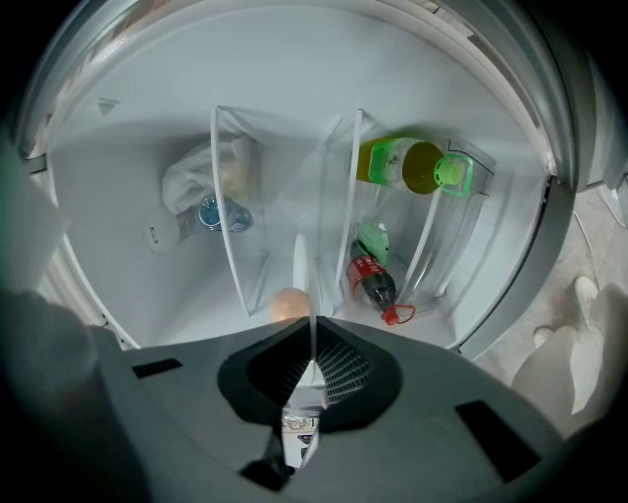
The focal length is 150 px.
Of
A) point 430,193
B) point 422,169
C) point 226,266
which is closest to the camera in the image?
point 422,169

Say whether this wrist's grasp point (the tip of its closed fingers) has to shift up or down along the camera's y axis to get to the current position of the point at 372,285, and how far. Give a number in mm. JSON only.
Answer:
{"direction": "down", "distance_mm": 33}

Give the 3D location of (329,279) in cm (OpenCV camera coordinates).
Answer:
(4.8, 9.8, 46.2)

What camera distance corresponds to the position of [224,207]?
0.20 metres

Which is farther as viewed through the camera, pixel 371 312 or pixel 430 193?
pixel 371 312

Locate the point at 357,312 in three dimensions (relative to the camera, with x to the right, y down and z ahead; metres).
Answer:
(0.112, 0.165, 0.355)

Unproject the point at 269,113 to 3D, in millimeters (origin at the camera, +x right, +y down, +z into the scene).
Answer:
(-71, -215, 181)

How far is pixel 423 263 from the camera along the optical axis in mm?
264

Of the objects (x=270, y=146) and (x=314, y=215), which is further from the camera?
(x=314, y=215)

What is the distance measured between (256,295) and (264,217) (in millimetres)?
260

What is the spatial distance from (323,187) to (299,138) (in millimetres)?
174

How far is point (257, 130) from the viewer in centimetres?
25.4

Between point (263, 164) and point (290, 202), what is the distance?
0.15m

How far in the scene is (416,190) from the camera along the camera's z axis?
0.19 meters

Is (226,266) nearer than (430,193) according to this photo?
No

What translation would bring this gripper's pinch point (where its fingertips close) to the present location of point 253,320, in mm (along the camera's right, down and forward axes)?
(-136, 118, 209)

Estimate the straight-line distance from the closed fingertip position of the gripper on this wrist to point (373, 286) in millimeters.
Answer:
266

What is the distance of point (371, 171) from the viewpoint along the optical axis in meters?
0.27

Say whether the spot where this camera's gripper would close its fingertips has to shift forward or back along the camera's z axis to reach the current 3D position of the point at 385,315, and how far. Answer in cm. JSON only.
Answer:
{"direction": "forward", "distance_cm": 17.4}

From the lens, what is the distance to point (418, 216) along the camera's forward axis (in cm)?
41.9

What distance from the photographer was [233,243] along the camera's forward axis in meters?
0.52

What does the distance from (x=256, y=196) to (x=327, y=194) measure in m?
0.23

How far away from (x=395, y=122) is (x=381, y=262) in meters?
0.33

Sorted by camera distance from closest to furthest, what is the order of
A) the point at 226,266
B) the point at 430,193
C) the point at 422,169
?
the point at 422,169
the point at 430,193
the point at 226,266

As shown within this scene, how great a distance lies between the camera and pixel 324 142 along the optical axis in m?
0.36

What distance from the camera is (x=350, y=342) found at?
0.238ft

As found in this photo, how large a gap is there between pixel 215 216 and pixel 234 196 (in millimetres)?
69
